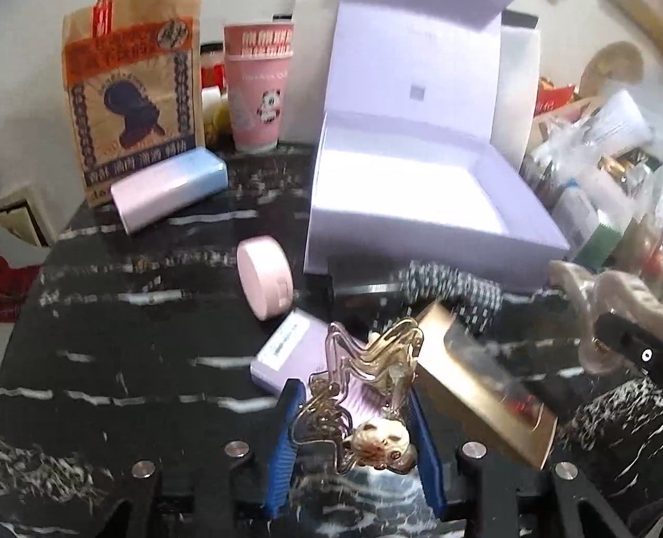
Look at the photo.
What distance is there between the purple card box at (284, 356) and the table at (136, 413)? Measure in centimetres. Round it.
Roughly 10 cm.
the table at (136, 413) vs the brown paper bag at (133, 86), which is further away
The brown paper bag.
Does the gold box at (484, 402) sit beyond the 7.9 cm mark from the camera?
Yep.
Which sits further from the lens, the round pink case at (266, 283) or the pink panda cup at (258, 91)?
The pink panda cup.
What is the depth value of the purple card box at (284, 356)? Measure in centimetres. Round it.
Roughly 18 cm.
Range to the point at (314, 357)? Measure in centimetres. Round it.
Roughly 18 cm.
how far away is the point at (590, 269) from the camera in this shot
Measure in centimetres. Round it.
Roughly 29 cm.
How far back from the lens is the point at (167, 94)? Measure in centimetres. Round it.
Roughly 28 cm.
